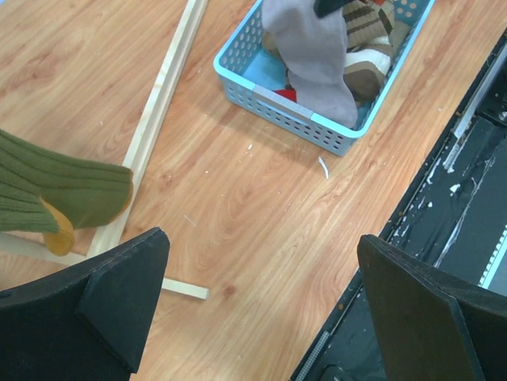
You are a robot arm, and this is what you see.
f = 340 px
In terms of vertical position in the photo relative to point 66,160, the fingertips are further down.
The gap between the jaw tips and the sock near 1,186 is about 7.3 inches.
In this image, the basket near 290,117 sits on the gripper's right.
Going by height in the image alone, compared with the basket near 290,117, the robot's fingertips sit lower.
